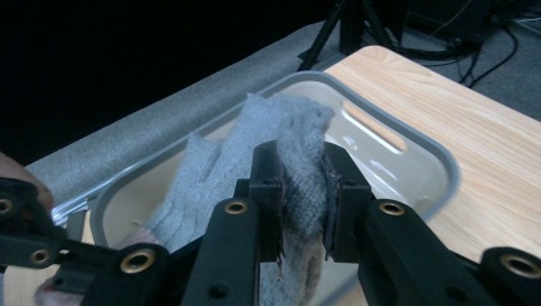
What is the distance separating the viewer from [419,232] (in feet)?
0.198

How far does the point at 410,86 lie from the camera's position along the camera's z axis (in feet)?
1.284

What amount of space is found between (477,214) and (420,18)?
4.305ft

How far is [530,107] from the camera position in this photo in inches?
42.12

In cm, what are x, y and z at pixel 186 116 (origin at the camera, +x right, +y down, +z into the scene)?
(-36.6, -15.9, 122.2)

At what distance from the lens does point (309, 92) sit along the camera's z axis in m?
0.315

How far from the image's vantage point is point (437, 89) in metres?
0.379

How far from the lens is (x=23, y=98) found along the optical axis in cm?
93.3

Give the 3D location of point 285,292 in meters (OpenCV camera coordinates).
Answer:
(0.005, 0.046, 0.090)

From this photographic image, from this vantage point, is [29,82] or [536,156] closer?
[536,156]

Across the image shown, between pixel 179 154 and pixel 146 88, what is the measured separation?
1.023 meters

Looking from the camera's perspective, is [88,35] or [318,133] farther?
[88,35]

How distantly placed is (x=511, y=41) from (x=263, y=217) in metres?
1.775

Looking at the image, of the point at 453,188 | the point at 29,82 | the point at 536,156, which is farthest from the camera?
the point at 29,82

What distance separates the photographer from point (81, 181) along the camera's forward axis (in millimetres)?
1065

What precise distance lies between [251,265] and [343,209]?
34 mm

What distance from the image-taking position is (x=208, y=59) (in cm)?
125.2
